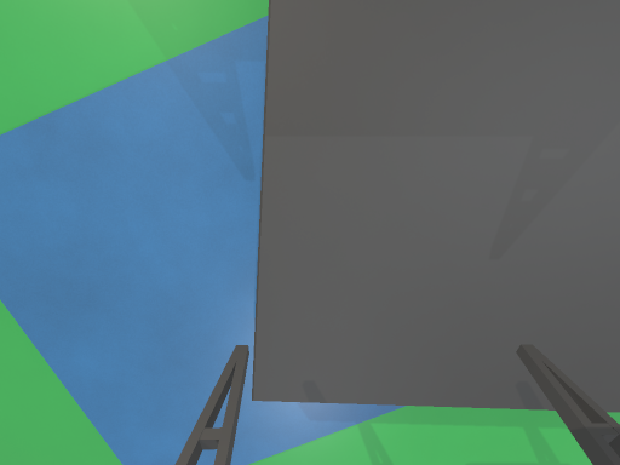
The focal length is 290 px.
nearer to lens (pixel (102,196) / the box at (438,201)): The box at (438,201)
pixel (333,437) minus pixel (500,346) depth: 2 inches
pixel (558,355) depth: 5 inches
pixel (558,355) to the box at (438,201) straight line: 4 inches
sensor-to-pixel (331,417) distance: 7 inches
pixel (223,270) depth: 6 inches
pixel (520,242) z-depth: 4 inches
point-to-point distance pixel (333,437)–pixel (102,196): 7 inches
